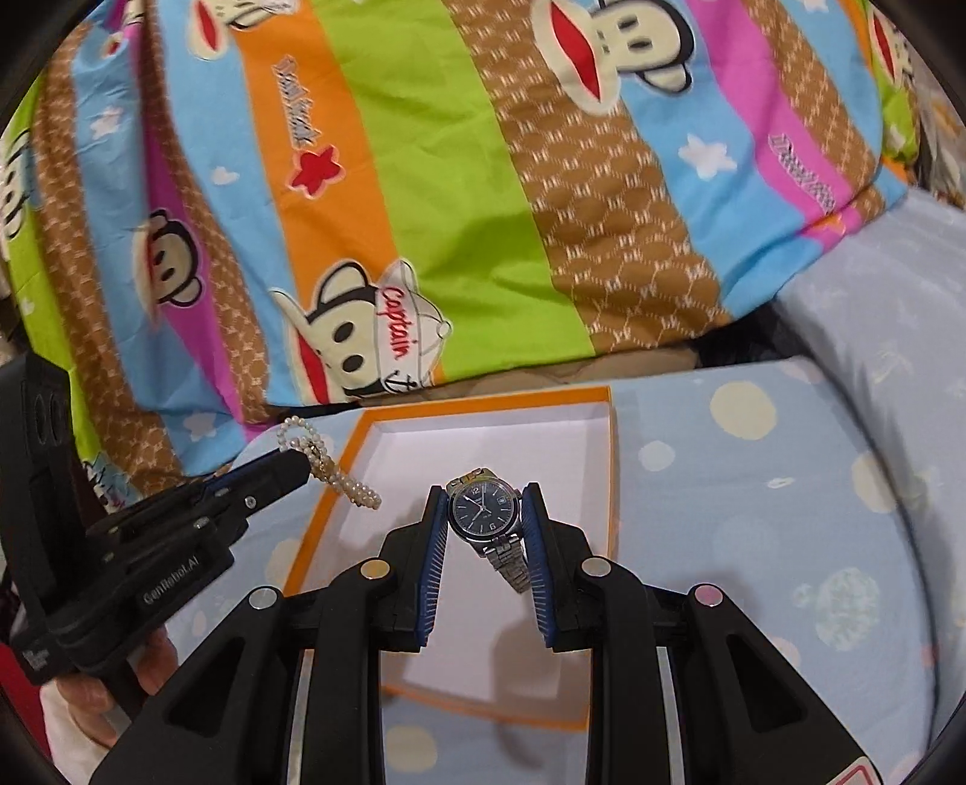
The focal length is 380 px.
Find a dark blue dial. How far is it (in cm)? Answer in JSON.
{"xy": [484, 505], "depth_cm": 11.3}
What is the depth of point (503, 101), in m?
0.29
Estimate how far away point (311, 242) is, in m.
0.37
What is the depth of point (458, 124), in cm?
31.1
